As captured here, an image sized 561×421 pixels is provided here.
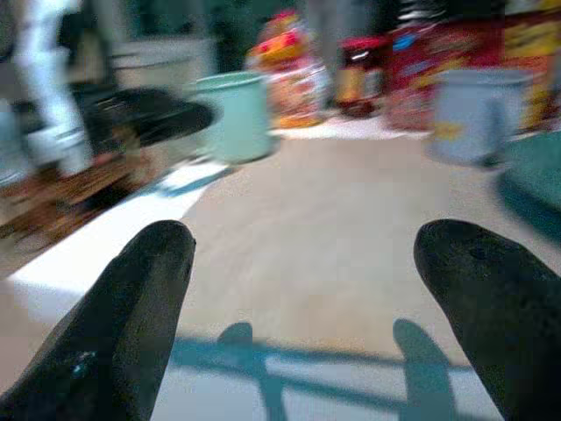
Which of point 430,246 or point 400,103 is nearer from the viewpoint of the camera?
point 430,246

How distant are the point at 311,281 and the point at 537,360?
0.151 meters

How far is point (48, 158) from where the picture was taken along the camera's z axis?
0.258 m

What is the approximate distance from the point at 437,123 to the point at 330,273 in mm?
233

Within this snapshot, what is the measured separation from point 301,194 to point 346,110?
27.3 cm

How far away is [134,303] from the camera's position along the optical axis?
6.5cm

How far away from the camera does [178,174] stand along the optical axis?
370 millimetres

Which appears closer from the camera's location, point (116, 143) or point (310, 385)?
point (310, 385)

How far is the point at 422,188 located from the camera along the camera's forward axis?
1.008 ft

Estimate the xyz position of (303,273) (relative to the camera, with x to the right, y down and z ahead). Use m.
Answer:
(0.014, 0.040, 0.214)

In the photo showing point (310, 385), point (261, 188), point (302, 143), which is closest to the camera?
point (310, 385)

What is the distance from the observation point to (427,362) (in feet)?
0.526

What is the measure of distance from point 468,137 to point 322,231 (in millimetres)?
190

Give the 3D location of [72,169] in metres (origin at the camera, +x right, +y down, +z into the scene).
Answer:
(-0.158, -0.028, 0.269)

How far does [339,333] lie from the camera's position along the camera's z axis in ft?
0.573

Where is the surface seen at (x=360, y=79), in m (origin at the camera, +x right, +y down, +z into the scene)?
(0.116, -0.184, 0.510)

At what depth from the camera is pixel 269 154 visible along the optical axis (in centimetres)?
40.6

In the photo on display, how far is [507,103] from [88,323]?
0.361 metres

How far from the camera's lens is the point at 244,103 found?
0.355m

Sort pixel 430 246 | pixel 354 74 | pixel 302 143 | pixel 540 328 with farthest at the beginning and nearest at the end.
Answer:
pixel 354 74 → pixel 302 143 → pixel 430 246 → pixel 540 328

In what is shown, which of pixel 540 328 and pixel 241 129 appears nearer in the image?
pixel 540 328

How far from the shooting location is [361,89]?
1.688ft

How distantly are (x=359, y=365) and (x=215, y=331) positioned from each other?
0.240 feet
